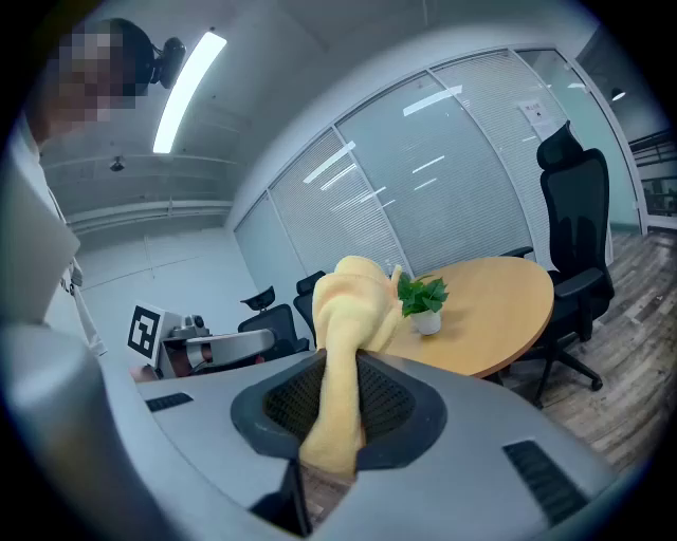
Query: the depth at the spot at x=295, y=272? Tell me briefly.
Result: Somewhere near 1934 mm.
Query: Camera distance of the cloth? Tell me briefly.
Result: Maybe 96 mm.
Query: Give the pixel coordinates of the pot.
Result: x=427, y=322
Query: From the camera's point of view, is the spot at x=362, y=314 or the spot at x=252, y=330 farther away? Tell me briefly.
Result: The spot at x=252, y=330, I'd say.
